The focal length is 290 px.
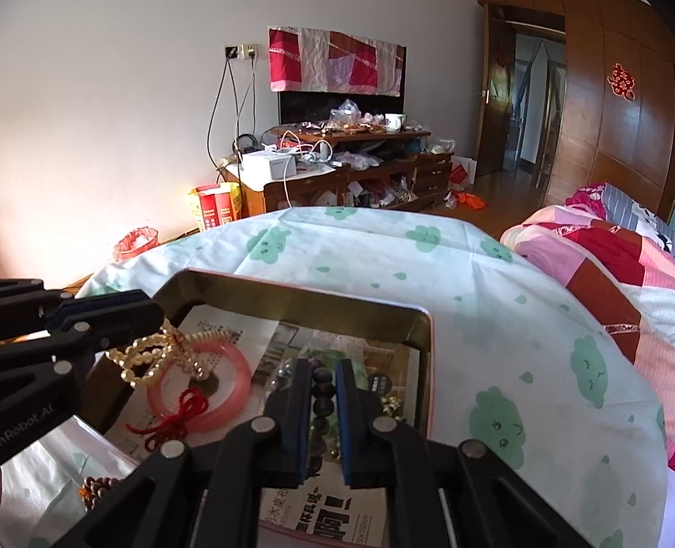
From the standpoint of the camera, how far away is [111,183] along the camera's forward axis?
1.05 metres

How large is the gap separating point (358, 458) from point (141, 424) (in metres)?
0.17

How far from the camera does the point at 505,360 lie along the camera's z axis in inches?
7.98

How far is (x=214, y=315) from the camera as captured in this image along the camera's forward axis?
234 mm

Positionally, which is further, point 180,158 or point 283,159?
point 180,158

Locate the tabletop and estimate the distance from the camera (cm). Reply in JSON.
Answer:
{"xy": [496, 302], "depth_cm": 25.5}

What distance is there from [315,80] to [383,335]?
1484mm

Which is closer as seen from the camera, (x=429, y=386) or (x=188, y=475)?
(x=188, y=475)

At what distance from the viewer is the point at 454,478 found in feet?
0.20

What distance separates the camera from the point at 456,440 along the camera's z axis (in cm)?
15.3

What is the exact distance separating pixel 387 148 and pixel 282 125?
2.094ft

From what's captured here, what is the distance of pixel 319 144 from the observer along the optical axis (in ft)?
4.07

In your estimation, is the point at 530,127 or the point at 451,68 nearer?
the point at 451,68

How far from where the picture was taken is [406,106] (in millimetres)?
1847

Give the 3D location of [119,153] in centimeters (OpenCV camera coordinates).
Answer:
(-100.2, -59.1, 100.3)

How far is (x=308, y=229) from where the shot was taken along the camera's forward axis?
1.145ft

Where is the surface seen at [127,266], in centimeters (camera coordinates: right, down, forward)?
(-24.4, -1.3, 27.9)

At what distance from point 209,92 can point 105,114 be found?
1.705ft
